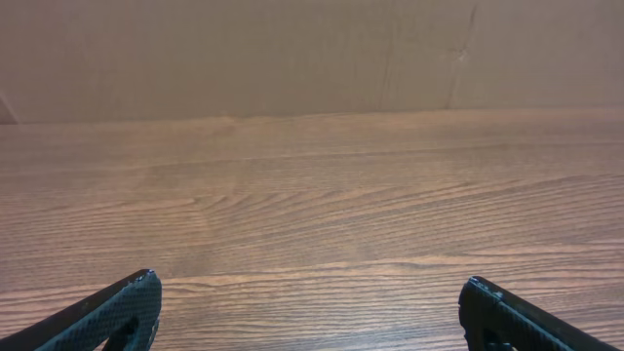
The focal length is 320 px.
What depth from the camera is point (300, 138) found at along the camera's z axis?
534mm

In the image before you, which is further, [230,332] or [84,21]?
[84,21]

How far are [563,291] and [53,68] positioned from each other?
0.76m

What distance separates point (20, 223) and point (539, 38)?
2.781ft

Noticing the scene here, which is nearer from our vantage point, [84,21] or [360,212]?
[360,212]

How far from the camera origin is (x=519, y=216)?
373 millimetres

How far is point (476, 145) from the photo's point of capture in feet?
1.71

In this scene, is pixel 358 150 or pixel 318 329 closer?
pixel 318 329

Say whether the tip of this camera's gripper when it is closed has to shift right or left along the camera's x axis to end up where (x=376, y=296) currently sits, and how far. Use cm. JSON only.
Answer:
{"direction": "right", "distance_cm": 5.8}

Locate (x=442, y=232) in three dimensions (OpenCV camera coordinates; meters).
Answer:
(0.143, 0.062, 0.351)

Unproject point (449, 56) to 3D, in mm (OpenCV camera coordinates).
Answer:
(255, -224, 587)

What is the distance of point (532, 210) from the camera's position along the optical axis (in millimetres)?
384

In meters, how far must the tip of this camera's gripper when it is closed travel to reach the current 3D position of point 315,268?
0.22

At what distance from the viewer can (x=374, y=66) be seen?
1.905ft

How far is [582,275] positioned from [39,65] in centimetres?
79.4

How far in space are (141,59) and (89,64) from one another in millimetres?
87

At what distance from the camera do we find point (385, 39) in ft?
1.82

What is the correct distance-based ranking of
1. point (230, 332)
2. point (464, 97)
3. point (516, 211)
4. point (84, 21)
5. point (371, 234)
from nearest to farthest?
point (230, 332) < point (371, 234) < point (516, 211) < point (84, 21) < point (464, 97)

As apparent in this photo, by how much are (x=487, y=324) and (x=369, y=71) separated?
55.8cm

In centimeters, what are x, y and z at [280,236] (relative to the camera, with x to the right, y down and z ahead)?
(-3.5, 6.5, 34.1)

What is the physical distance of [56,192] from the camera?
1.313 ft

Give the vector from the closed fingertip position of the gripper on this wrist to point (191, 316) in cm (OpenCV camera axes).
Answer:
(-10.1, 8.3, 16.7)

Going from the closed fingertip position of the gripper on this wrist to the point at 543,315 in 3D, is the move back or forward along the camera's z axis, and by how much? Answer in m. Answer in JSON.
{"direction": "back", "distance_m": 0.027}

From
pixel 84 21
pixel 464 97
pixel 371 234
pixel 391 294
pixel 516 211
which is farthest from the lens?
pixel 464 97

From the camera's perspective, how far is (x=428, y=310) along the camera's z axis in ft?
0.89

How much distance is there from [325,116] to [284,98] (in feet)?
0.28

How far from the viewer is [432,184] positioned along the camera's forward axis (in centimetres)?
42.7
